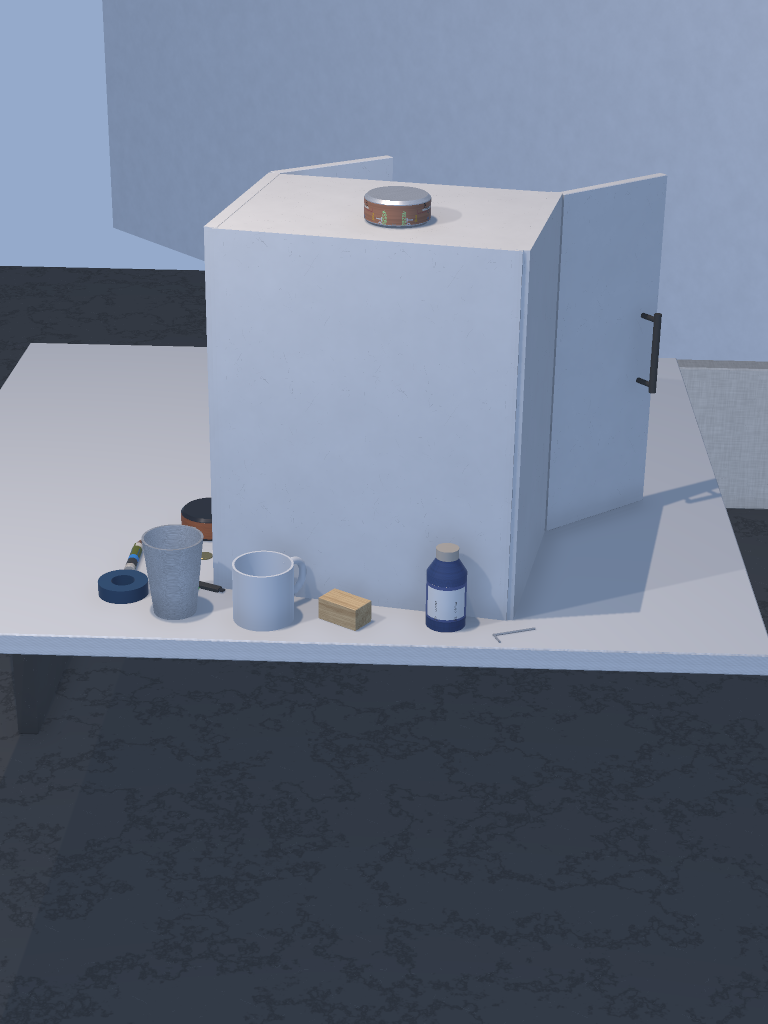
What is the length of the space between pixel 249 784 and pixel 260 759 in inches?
3.82

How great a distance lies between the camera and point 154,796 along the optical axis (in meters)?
3.672

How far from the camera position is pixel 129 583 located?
2.497 meters

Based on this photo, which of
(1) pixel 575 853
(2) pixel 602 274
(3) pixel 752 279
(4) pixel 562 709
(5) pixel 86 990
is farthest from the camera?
(3) pixel 752 279

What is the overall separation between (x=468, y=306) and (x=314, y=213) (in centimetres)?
25.7

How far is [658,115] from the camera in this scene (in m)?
5.235

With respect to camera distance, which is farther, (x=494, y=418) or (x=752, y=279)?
(x=752, y=279)

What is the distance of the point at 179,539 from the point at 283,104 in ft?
14.167

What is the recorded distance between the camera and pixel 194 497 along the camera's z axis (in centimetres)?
278.3

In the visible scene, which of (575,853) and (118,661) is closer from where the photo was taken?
(575,853)

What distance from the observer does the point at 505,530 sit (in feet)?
7.790

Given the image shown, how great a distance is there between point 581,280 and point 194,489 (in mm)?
683

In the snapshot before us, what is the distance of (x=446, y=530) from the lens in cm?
239.3

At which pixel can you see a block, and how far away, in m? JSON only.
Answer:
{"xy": [344, 609], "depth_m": 2.392}

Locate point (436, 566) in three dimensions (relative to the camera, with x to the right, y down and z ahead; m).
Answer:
(0.068, 0.070, 2.370)

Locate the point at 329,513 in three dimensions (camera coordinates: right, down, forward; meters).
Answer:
(-0.072, 0.002, 2.421)

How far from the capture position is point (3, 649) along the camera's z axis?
2384mm

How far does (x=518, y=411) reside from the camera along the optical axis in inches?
90.90
